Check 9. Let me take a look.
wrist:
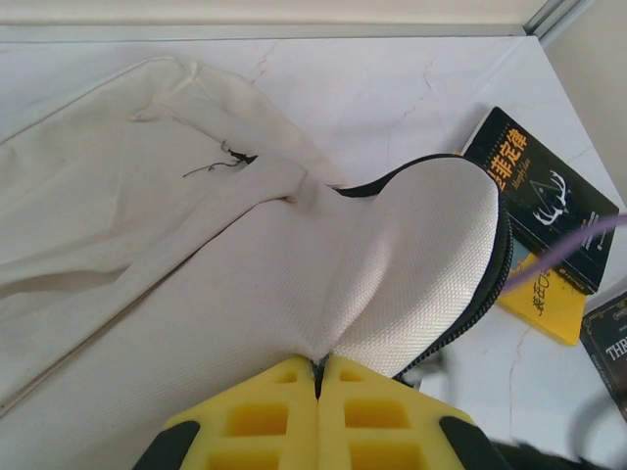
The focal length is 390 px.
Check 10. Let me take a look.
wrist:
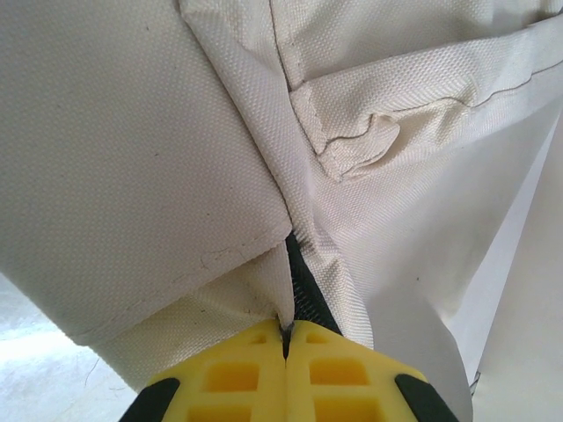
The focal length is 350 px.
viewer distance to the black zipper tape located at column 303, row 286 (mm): 101
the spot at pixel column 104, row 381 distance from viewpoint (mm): 127
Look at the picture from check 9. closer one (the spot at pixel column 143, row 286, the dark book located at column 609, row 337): spot at pixel column 143, row 286
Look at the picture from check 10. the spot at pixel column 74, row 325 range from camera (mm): 84
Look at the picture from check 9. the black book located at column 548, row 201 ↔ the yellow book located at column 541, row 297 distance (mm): 115
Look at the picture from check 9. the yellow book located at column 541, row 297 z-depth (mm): 419
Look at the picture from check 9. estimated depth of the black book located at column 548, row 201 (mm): 450
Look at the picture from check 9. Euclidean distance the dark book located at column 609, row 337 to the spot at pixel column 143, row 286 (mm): 492
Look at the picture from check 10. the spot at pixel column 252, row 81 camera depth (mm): 94
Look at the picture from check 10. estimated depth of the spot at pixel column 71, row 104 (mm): 78
